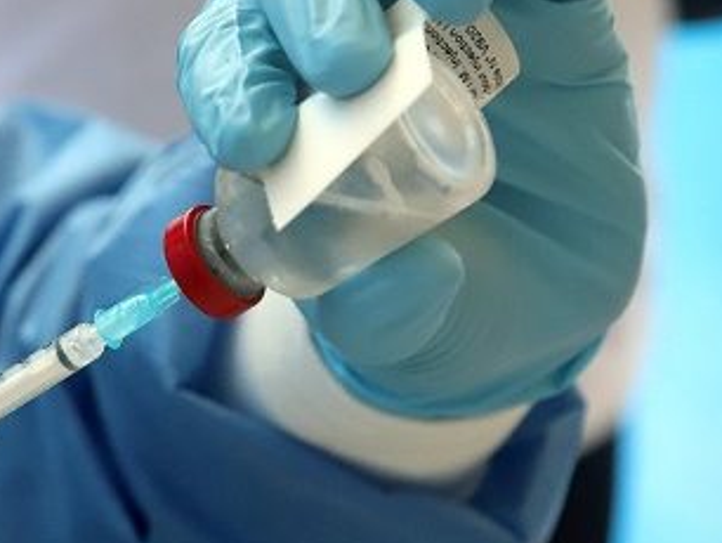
<question>From end to end, how long is the red vial cap?</question>
<answer>roughly 2.1 centimeters</answer>
<question>For a two-finger grasp, how wide is the vaccine vial?</question>
<answer>roughly 3.0 centimeters</answer>
<question>How far apart are the vaccine vial at (352, 173) and the blue latex glove at (543, 123) in real space, point to point?</question>
<answer>roughly 7.0 centimeters</answer>
